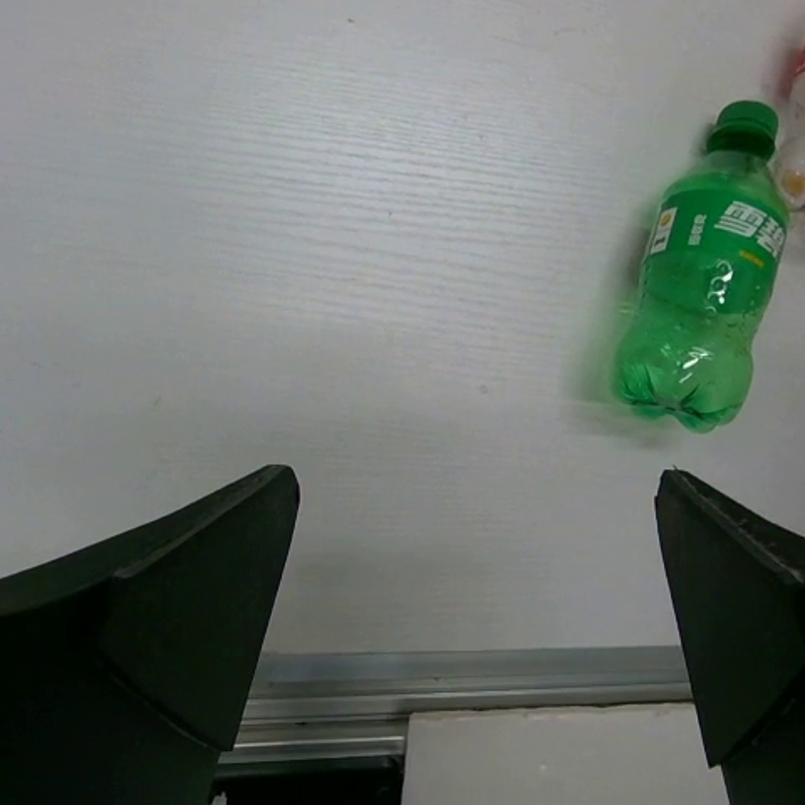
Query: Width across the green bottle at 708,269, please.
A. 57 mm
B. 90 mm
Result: A
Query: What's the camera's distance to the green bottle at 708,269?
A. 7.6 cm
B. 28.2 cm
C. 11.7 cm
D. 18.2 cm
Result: B
